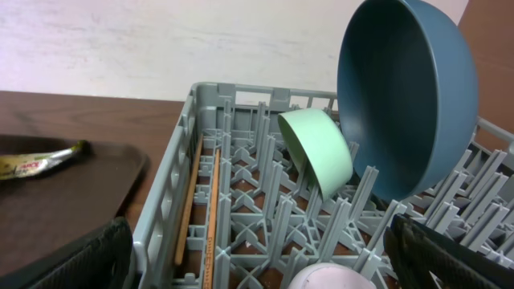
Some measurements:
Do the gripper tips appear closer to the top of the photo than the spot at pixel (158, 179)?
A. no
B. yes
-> A
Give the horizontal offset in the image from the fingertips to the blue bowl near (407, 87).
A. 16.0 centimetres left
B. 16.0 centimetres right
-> B
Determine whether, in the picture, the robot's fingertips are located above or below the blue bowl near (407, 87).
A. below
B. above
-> A
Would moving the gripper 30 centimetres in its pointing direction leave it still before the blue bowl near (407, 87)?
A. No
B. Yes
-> A
